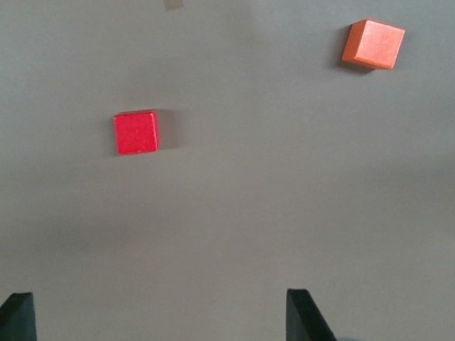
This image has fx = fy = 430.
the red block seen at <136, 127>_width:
5 centimeters
